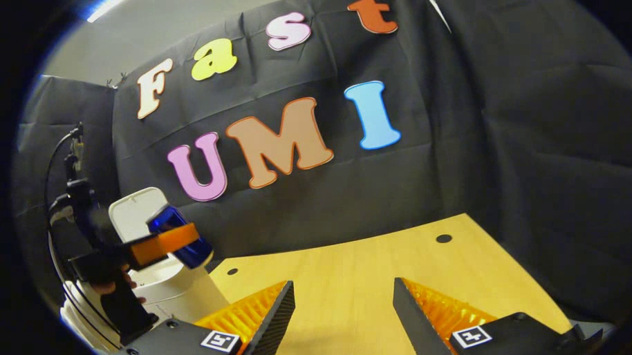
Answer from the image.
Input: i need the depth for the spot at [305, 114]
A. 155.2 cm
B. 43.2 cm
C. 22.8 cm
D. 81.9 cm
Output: D
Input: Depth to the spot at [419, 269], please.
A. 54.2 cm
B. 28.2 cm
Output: A
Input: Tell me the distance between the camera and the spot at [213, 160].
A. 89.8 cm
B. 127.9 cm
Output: A
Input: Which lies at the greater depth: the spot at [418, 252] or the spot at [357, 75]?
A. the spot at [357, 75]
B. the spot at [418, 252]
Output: A
